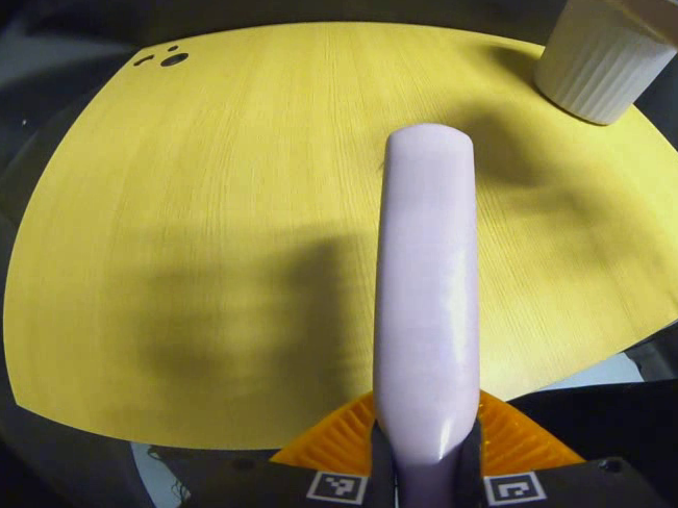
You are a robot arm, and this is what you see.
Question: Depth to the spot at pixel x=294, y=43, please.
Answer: Maybe 431 millimetres.

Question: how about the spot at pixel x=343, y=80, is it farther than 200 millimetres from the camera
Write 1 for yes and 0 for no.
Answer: 1

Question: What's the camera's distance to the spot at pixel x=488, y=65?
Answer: I'd say 426 millimetres.

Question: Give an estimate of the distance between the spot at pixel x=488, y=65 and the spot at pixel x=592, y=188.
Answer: Approximately 307 millimetres.

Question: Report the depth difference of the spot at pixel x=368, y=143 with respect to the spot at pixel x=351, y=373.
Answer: Roughly 105 millimetres.

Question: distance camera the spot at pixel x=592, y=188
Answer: It's 297 millimetres away.

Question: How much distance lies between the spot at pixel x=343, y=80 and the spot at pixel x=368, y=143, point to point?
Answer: roughly 140 millimetres

